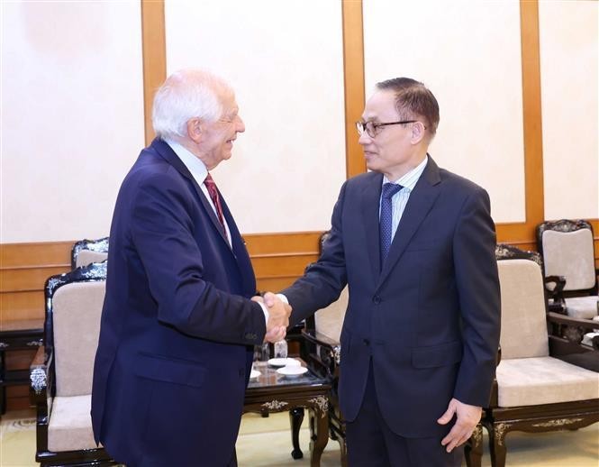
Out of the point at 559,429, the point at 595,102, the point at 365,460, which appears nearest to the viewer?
the point at 365,460

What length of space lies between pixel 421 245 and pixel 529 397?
6.08 feet

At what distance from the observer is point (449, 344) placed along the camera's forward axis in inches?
75.4

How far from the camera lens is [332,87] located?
564 centimetres

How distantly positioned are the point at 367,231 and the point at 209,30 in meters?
3.81

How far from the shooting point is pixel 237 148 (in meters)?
5.45

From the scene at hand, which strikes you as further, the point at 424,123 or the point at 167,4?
the point at 167,4

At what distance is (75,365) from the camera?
3.46 m

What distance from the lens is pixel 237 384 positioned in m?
1.82

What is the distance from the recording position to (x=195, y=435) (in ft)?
5.66

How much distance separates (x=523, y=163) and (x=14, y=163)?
425cm

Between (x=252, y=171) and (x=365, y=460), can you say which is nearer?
(x=365, y=460)

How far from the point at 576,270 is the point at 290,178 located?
2.69 meters

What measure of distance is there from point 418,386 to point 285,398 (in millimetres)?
1547

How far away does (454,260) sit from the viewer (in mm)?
1902

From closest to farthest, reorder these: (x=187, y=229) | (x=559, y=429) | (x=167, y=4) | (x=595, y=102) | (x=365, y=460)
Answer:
(x=187, y=229), (x=365, y=460), (x=559, y=429), (x=167, y=4), (x=595, y=102)

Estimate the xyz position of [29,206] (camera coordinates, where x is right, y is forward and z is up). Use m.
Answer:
(-1.99, 5.07, 0.20)

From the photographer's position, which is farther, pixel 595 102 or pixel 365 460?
pixel 595 102

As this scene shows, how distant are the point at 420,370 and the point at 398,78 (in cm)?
86

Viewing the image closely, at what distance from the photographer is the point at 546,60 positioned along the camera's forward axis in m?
6.22

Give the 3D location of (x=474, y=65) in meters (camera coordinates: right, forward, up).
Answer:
(1.53, 6.03, 1.47)

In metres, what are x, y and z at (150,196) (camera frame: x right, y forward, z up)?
(-0.36, 1.65, 0.09)

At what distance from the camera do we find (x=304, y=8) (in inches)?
219
